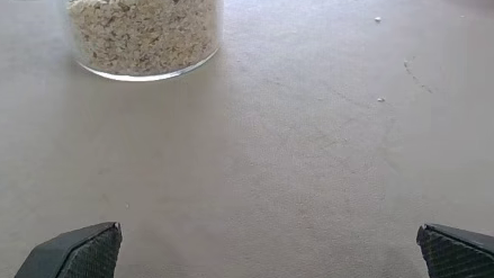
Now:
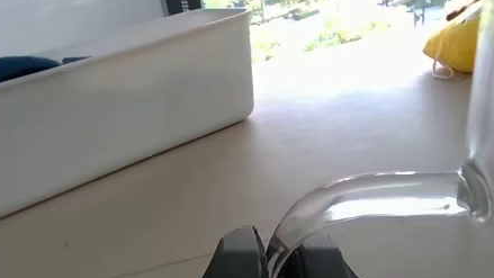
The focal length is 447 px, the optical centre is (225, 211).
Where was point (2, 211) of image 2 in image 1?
out of view
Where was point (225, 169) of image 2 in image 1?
out of view
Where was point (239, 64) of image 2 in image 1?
out of view
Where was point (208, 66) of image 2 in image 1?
out of view
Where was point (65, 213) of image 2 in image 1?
out of view
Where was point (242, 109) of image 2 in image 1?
out of view
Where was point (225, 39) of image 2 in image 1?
out of view
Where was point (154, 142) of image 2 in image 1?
out of view
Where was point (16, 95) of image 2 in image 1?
out of view
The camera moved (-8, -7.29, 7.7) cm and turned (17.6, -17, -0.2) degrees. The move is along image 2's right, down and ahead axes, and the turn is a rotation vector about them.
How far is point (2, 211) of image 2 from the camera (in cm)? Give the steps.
Match in image 1: out of view, so can't triangulate
Estimated depth ≈ 28.6 cm
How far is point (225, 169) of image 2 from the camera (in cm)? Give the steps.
Match in image 1: out of view, so can't triangulate
Estimated depth ≈ 30.0 cm
